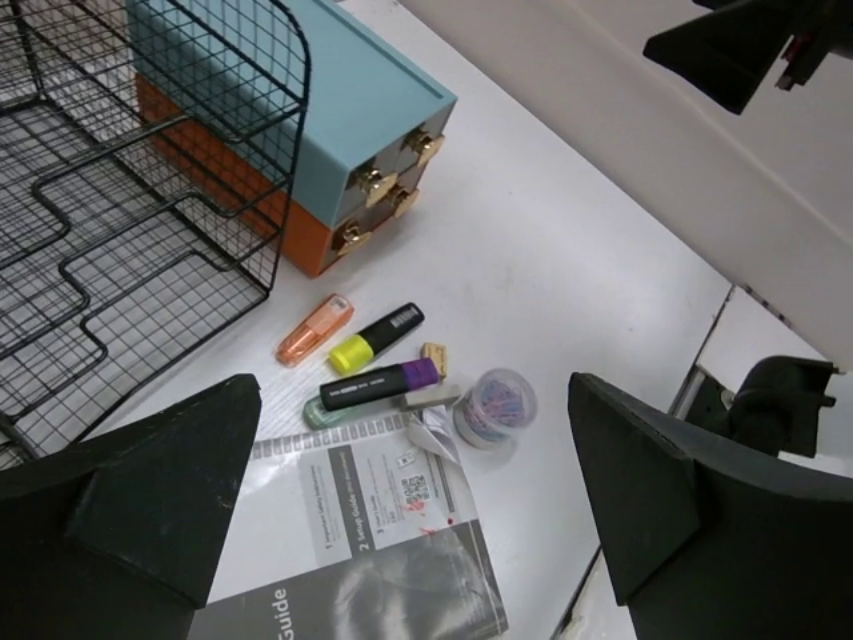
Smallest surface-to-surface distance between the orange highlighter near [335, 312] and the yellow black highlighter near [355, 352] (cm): 1.4
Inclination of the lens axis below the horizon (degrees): 53
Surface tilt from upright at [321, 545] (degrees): 89
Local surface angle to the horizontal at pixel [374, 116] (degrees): 1
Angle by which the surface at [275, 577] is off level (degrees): 0
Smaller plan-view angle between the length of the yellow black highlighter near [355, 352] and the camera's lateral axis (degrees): 46
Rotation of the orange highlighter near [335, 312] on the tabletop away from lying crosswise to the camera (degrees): 55
